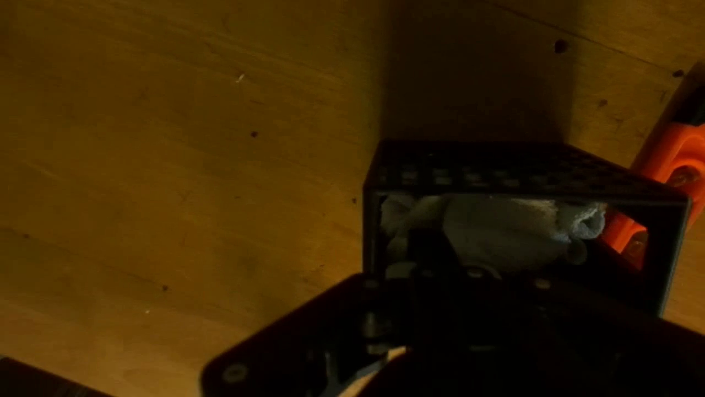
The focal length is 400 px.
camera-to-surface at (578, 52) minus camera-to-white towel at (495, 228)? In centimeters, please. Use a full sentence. The range offset of the surface at (578, 52) beyond the white towel at (495, 228) is 9.0 centimetres.
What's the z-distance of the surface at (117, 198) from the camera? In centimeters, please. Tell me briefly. The depth of the surface at (117, 198) is 34.8 centimetres.
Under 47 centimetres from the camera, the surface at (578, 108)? Yes
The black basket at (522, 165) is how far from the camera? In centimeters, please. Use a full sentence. The estimated depth of the black basket at (522, 165) from the camera is 21.7 centimetres.
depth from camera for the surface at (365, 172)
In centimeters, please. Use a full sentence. The surface at (365, 172) has a depth from the camera of 31.4 centimetres.
